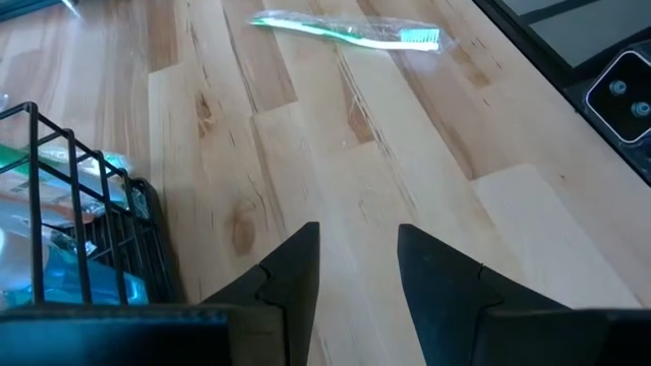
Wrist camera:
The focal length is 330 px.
Relative to the camera, the spot at [616, 199] sits at a depth of 7.8 inches.
Between the spot at [371, 28] and the spot at [523, 132], the one lying at greater depth is the spot at [371, 28].
The spot at [230, 269] sits 8.5 inches from the camera.
The range from the camera to the spot at [437, 206] is 8.4 inches.
Along the camera's viewing axis, the spot at [535, 143] is 8.8 inches out.
The real-world distance between the spot at [535, 143] and the spot at [371, 28] is approximately 6.7 inches.
The distance of the spot at [230, 269] from the spot at [616, 199] is about 9.6 inches.
